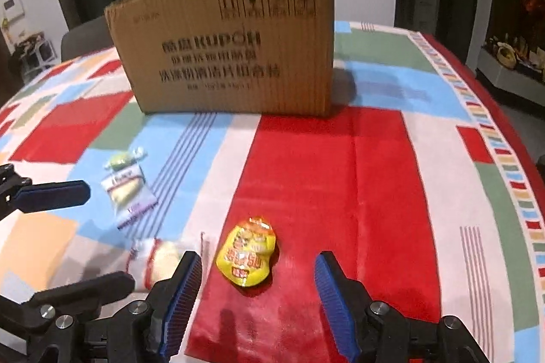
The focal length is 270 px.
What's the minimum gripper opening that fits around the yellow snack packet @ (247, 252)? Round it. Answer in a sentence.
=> The real width of the yellow snack packet @ (247, 252) is roughly 3 centimeters.
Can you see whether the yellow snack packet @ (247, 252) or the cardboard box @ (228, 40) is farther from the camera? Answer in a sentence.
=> Comparing the yellow snack packet @ (247, 252) with the cardboard box @ (228, 40), the object at greater depth is the cardboard box.
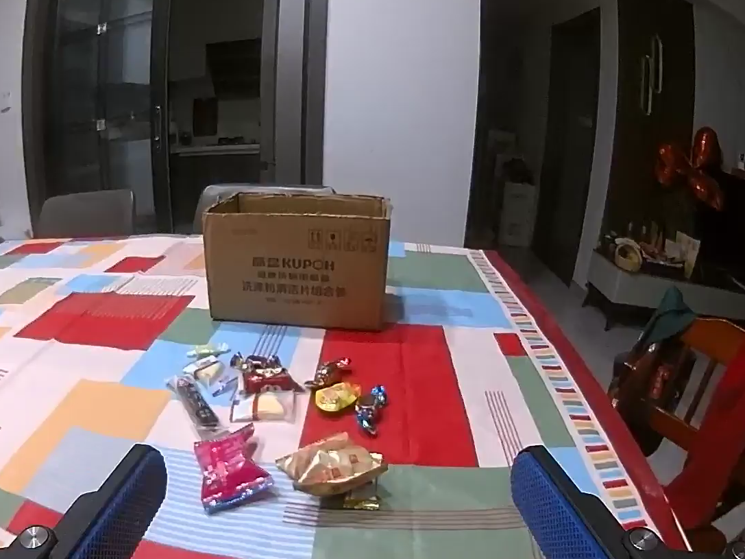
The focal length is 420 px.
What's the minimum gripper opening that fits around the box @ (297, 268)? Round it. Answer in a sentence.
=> The real width of the box @ (297, 268) is roughly 23 centimeters.
